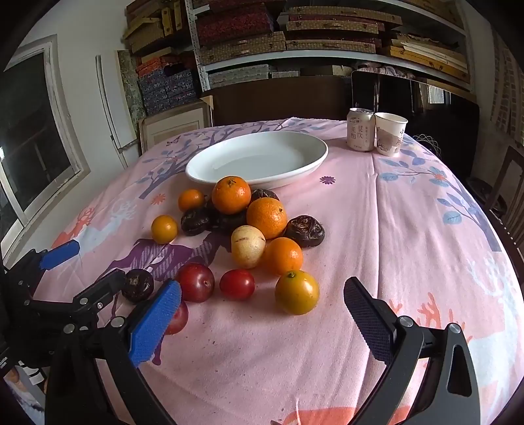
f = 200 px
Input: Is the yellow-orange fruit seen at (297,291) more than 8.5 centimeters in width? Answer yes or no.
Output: no
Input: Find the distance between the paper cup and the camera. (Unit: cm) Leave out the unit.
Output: 32.0
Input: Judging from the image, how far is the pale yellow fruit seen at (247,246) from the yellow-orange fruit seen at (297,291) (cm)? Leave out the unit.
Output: 6.2
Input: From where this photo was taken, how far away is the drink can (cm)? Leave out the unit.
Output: 35.5
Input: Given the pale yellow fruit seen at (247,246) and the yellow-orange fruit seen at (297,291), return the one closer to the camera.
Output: yellow-orange fruit
